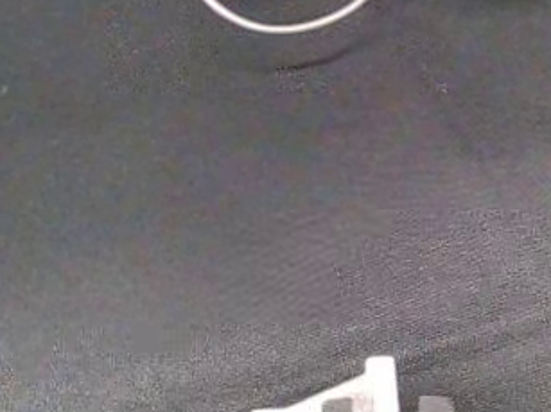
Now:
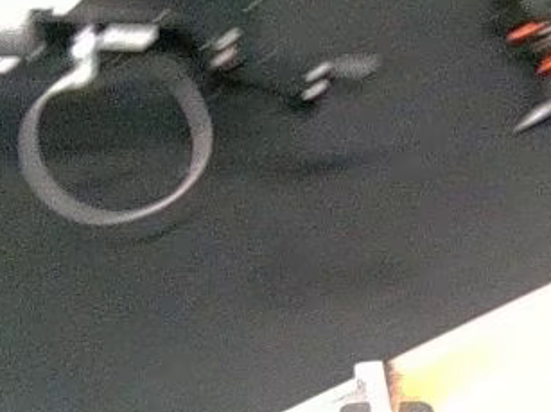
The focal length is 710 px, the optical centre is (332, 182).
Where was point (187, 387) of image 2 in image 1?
[360, 246]
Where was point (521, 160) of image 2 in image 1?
out of view
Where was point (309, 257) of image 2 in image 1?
[519, 99]
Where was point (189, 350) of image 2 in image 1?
[363, 201]
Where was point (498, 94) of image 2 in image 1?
out of view
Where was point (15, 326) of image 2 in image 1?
[158, 155]
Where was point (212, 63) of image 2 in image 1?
out of view
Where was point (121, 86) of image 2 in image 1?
out of view
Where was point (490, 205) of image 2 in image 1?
out of view
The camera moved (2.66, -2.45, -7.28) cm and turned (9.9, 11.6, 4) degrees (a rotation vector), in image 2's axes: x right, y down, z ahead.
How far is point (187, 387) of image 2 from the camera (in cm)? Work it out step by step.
In image 1: (360, 246)
Lens distortion: small
Corrected for the turn = (360, 246) rotated by (-9.9, -11.6, -4) degrees = (223, 378)
Disparity in x = 223 − 187 = 36 px
Pixels from centre = 223 − 332 = -109 px
Depth = (focal length × move right − pixels from centre × move ahead) / disparity = (710 × 2.66 − (-109) × (-7.28)) / 36 = (1888.6 − 793.52) / 36 = 1095.08 / 36 = 30.4 cm
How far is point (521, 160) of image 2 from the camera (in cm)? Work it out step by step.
In image 1: out of view, so can't triangulate
Depth by eye ≈ 43.2 cm
